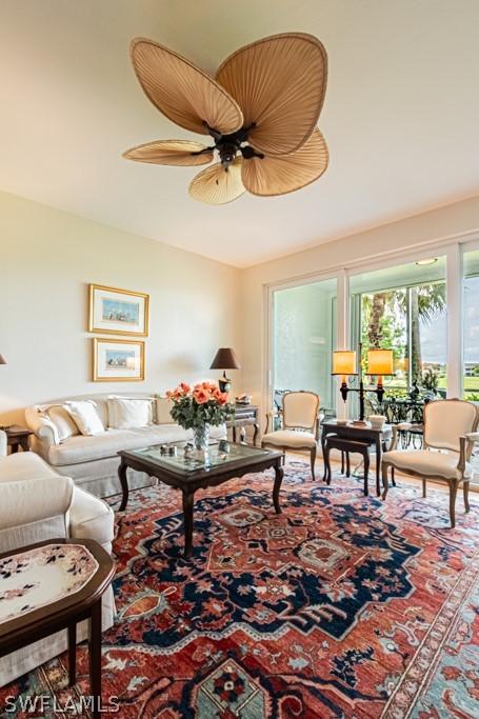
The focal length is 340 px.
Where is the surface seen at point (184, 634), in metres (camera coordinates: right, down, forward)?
(-0.24, 1.23, 1.50)

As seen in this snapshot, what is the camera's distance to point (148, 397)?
446 centimetres

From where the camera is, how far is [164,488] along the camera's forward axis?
3.37 metres

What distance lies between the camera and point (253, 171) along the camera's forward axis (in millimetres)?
2223

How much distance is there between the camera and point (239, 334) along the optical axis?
5.84 metres

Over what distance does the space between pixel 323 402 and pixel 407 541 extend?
8.89ft

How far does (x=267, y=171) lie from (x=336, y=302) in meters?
2.83

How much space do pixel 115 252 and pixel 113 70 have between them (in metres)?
2.47

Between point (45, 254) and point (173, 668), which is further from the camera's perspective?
point (45, 254)

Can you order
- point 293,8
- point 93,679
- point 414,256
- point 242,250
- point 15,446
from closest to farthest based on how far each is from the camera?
point 93,679, point 293,8, point 15,446, point 414,256, point 242,250

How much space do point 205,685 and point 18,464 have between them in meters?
1.92

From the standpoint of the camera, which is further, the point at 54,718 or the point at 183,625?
the point at 183,625

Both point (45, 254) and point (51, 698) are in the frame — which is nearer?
point (51, 698)

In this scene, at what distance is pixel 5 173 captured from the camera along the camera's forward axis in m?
3.10

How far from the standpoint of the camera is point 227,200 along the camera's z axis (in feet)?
8.73

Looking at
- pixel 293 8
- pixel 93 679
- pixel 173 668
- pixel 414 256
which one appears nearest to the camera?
pixel 93 679

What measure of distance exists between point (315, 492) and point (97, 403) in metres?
2.60

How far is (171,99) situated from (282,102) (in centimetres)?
56

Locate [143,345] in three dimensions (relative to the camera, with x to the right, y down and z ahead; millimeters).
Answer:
(-1299, -186, 4578)

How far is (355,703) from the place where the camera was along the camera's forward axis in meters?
1.21

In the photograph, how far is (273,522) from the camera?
2609 millimetres

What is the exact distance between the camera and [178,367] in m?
4.96

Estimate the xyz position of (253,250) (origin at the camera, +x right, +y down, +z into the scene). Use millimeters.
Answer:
(202, -1619, 4992)
